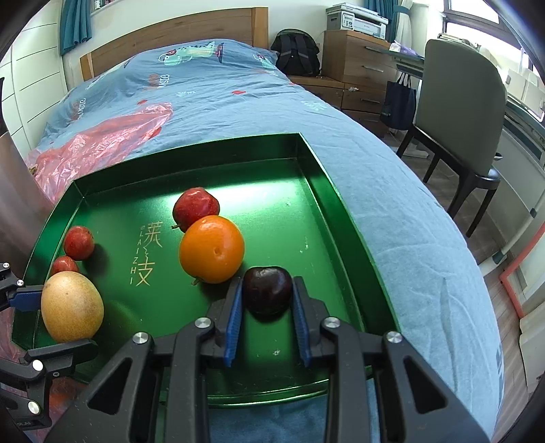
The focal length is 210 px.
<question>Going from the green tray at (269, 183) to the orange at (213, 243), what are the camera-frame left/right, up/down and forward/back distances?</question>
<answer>1.3 inches left, 2.0 inches down, 3.3 inches back</answer>
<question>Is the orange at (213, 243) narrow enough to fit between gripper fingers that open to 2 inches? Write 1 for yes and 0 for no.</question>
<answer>1</answer>
